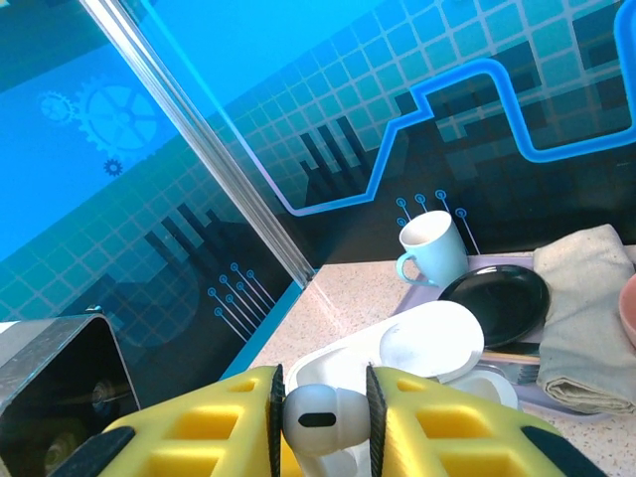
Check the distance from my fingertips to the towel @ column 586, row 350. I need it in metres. 0.400 m
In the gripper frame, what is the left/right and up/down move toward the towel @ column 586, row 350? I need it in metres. 0.264 m to the right, then 0.194 m down
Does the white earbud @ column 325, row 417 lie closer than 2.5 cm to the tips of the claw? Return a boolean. true
